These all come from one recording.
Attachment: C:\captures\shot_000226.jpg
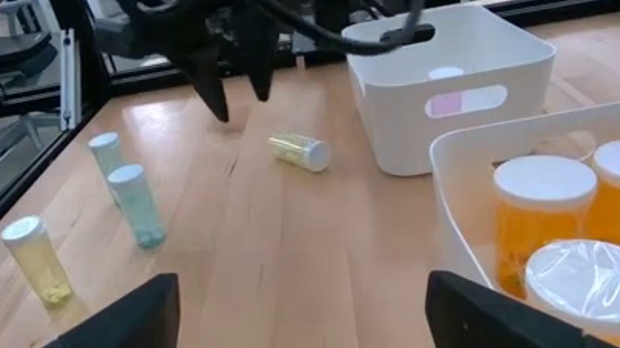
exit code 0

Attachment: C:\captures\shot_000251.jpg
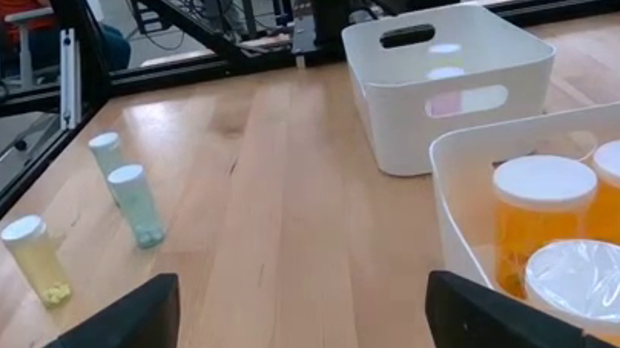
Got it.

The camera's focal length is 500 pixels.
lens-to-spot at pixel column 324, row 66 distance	706 millimeters
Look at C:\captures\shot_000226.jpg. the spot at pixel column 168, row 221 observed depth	409 millimeters
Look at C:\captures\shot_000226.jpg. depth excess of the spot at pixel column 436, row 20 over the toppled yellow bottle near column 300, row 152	83 millimeters
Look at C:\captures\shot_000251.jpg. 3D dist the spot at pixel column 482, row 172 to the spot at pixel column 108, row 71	633 millimeters
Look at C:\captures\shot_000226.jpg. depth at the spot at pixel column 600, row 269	200 millimeters
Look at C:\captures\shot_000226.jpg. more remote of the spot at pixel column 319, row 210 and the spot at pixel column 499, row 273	the spot at pixel column 319, row 210
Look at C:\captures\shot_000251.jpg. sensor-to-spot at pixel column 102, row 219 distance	427 millimeters
